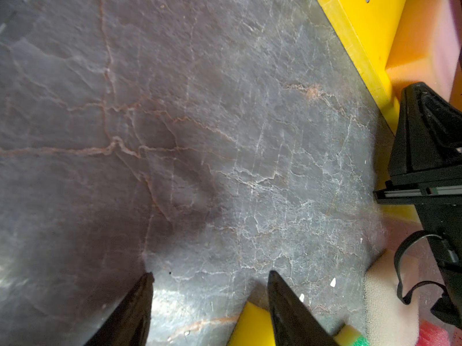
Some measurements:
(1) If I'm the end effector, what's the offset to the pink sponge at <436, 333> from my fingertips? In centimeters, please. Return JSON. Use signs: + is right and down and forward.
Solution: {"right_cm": 30.7, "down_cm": 21.3, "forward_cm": 7.8}
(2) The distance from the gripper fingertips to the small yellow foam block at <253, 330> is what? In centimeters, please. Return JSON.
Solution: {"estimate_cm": 5.8}
